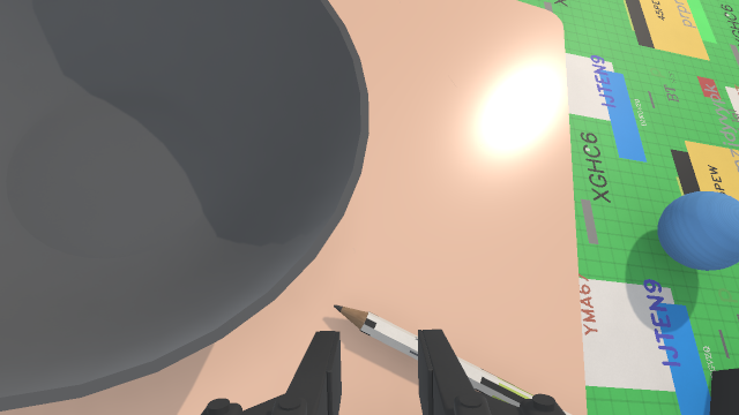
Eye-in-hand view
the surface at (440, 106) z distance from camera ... 10in.
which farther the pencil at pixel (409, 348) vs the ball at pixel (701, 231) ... The ball.
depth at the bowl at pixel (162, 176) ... 8in.
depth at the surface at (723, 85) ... 12in.
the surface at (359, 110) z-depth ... 6in.
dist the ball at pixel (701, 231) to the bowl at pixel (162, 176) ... 10in.
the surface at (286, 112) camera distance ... 8in.
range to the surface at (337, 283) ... 8in.
